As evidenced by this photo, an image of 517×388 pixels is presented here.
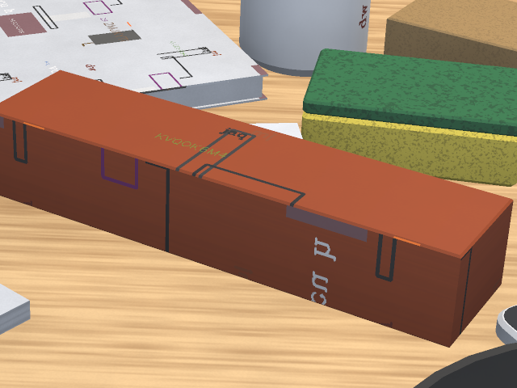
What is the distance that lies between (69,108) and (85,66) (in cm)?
9.9

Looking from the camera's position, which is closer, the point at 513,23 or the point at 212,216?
the point at 212,216

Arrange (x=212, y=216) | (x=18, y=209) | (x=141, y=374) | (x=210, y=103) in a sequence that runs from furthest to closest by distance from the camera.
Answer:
(x=210, y=103), (x=18, y=209), (x=212, y=216), (x=141, y=374)

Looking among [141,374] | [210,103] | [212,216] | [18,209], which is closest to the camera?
[141,374]

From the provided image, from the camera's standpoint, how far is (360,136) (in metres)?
0.59

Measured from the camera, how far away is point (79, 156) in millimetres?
534

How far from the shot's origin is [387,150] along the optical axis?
59.0cm

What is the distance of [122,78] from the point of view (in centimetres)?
64.0

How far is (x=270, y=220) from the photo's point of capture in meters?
0.50

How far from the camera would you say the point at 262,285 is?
515 millimetres

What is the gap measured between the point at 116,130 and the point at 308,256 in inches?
3.69

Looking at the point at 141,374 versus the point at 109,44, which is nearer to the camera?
the point at 141,374

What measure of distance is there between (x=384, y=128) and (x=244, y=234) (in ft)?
0.34

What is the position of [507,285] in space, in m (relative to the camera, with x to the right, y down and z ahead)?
(0.091, 0.034, 0.522)

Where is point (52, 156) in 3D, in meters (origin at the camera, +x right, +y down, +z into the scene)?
(-0.079, -0.014, 0.541)

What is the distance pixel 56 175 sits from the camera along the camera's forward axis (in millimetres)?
544

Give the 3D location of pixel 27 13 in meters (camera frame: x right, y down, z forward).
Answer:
(-0.115, -0.089, 0.704)

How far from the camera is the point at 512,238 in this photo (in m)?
0.55

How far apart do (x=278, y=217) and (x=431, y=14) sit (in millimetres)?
217

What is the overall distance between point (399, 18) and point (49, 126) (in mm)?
205

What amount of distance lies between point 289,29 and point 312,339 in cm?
21.9

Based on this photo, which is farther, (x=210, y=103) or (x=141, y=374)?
(x=210, y=103)

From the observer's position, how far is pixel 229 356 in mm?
475
